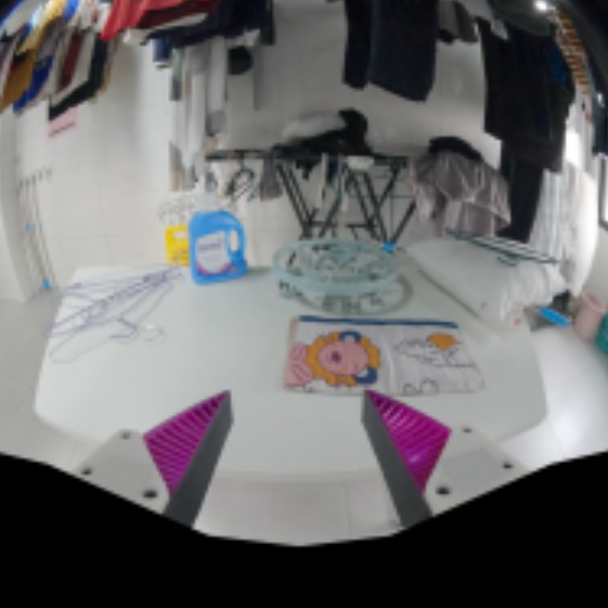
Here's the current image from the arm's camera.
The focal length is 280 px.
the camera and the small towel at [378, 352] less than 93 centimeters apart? yes
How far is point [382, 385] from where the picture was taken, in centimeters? 42.5 centimeters from the camera.
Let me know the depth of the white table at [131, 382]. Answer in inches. I'd say 15.9 inches.
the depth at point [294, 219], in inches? It's 73.6 inches away.
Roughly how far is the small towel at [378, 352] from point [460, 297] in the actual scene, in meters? Looks like 0.296 meters.
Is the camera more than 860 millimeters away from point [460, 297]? no
